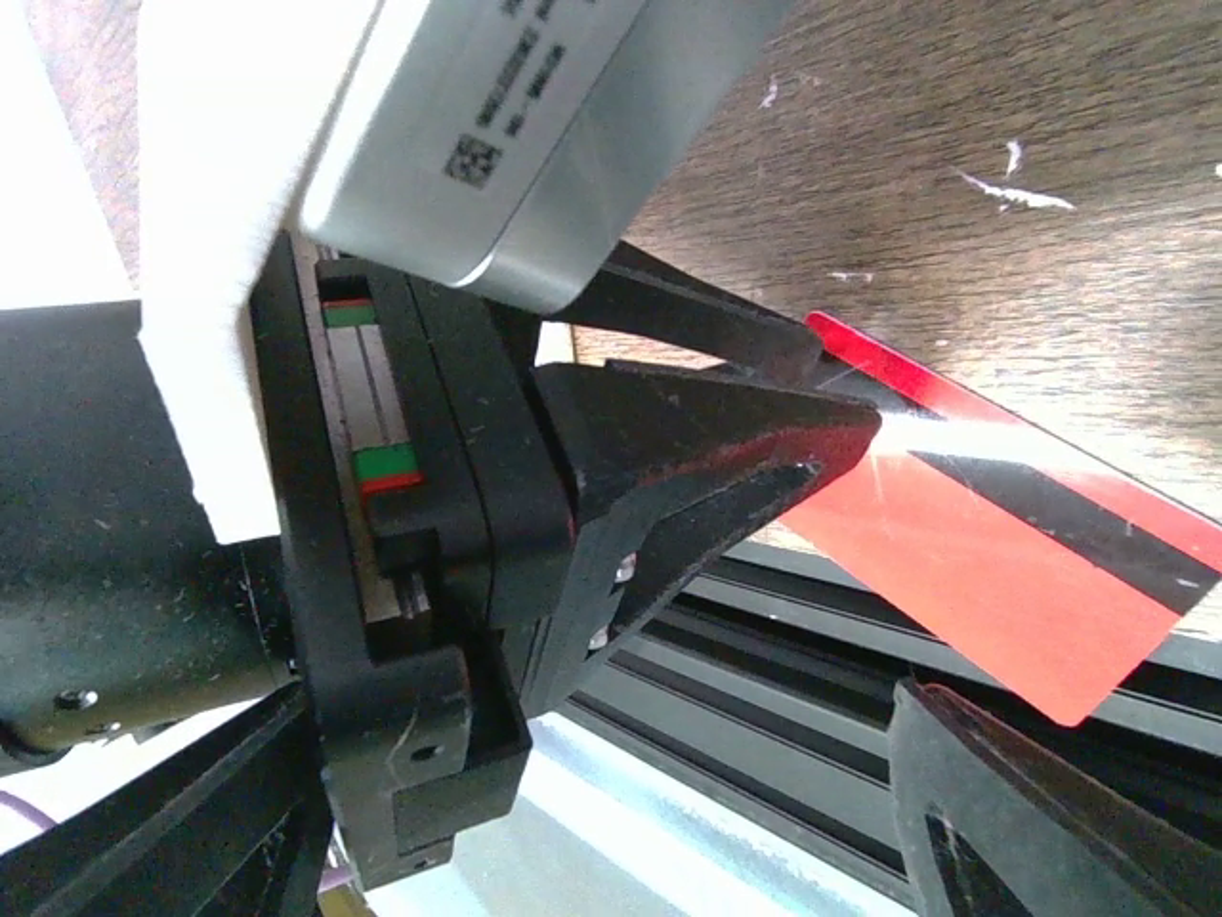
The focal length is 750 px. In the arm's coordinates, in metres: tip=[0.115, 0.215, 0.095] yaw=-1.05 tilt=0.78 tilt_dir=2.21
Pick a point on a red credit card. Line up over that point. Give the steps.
Red credit card: pixel (1033, 554)
Where the gripper would land: (619, 727)
Error right in the image ≈ 0.022 m
Error up in the image ≈ -0.010 m (measured parallel to the ground, though from here the point appears above the landing spot)
Image right, in the arm's axes = (cos(yaw), sin(yaw)) = (cos(-1.05), sin(-1.05)) = (0.498, -0.867)
Image up, in the arm's axes = (-sin(yaw), cos(yaw)) = (0.867, 0.498)
Move = error right × image right + error up × image up = 0.022 × (0.498, -0.867) + (-0.010) × (0.867, 0.498) = (0.002, -0.024) m
Target = tip + move = (0.115, 0.215) + (0.002, -0.024) = (0.117, 0.191) m
Length of the move = √(0.002² + (-0.024)²) = 0.024 m
Lined up to begin with (within 0.02 m)? 0.024 ≥ 0.02, so no
